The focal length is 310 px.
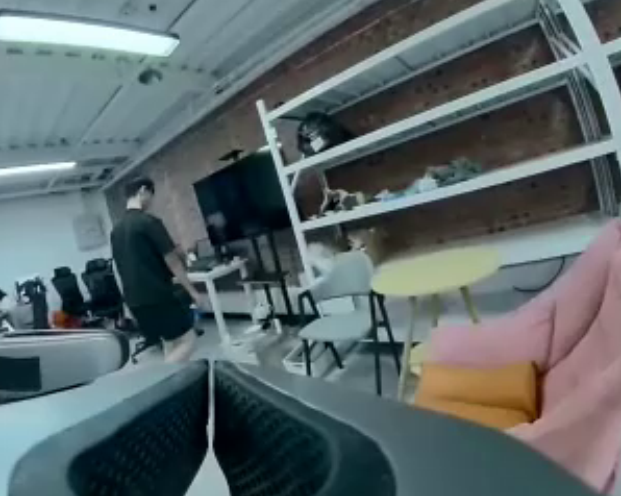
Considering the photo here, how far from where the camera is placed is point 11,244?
3.62m

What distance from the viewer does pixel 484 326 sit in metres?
1.05

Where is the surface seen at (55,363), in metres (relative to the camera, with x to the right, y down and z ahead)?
(-0.137, 0.071, 0.135)

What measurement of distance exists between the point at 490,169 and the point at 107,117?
12.794ft

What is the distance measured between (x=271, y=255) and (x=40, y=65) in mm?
2691

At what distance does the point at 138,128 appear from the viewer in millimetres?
3742

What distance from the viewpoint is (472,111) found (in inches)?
78.35

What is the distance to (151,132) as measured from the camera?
3.98 m

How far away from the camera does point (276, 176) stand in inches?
98.79

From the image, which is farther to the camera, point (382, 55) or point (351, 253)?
point (351, 253)

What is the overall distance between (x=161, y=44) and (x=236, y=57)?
1.37m

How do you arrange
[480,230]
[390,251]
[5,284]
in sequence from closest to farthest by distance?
[480,230]
[390,251]
[5,284]

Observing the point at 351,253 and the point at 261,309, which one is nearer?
the point at 351,253

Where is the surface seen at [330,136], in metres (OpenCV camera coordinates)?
(0.145, -0.699, 1.967)

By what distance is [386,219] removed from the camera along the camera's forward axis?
2.57 metres

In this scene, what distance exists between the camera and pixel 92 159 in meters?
3.85

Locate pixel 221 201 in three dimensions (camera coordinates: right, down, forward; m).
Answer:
(-0.824, -0.442, 2.874)

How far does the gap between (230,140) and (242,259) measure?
1.31 meters

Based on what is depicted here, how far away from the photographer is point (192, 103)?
329.7 cm

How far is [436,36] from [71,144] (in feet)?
14.17

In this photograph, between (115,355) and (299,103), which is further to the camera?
(299,103)

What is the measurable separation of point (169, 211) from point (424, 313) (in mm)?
3433

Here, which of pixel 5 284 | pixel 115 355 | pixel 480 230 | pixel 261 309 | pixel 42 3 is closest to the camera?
pixel 115 355
